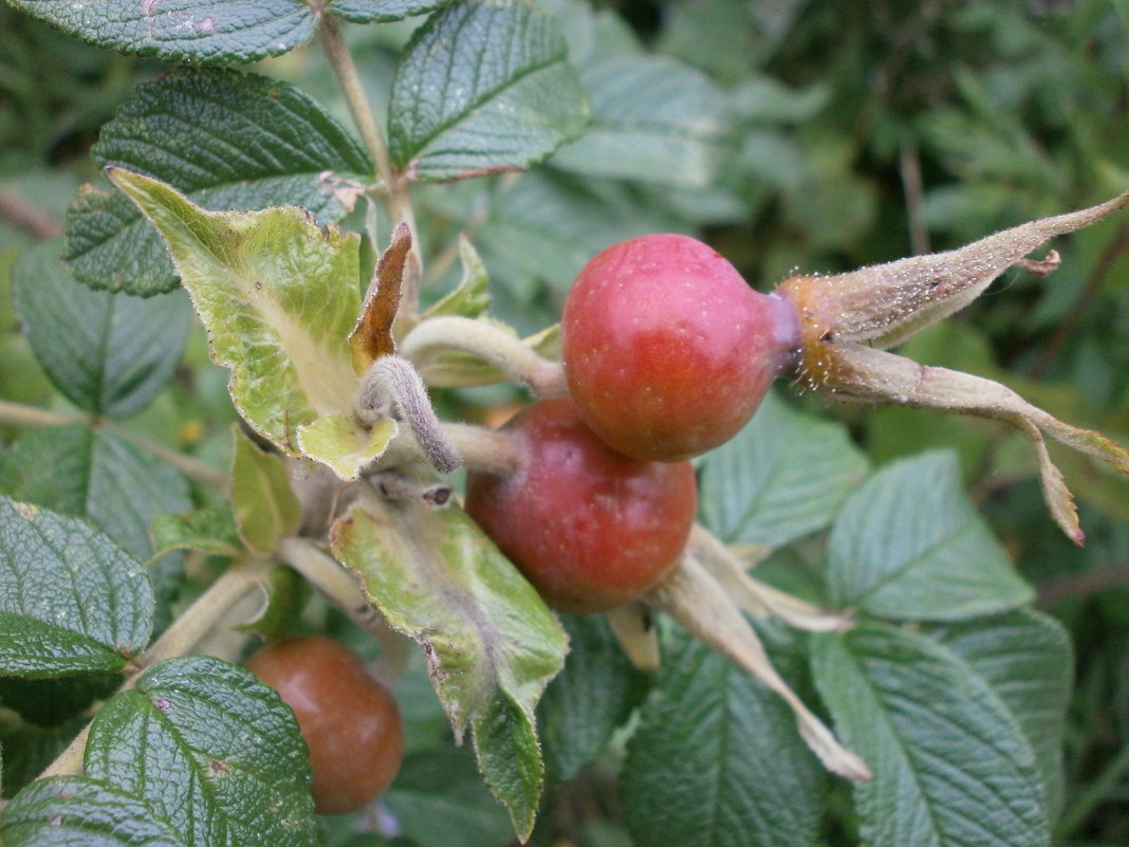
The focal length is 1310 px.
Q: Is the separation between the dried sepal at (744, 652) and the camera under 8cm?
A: no
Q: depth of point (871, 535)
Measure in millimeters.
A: 193mm
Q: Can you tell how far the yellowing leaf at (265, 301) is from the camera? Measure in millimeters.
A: 124mm
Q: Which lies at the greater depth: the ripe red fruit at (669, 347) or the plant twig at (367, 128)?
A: the plant twig
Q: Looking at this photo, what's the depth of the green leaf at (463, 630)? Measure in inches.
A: 5.0in
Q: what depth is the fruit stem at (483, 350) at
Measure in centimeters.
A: 13.4cm
